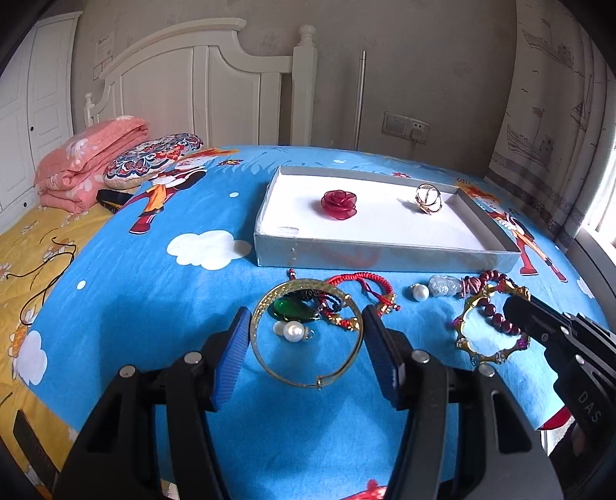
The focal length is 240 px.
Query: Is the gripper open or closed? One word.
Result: Open
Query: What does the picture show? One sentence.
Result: A two-fingered gripper is at a gold-coloured bangle above a blue cloth, with other jewelry and a shallow white box nearby in a bedroom.
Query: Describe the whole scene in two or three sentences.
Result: A black gripper with blue pads reaches over a bright blue cloth with white clouds and cartoon figures, where bracelets and other jewelry lie in front of a shallow white box. The box holds a dark red rose-shaped piece and a gold-coloured ring-like piece. Behind it are a white headboard, folded pink bedding, a grey wall and a patterned curtain.
Query: Range to point (439, 214)?
Result: 29.9cm.
Query: How far does the camera sit from the box at (385, 258)?
Result: 19.2cm.
Query: Could you estimate how far point (348, 214) is from the camera?
Result: 26.1cm.
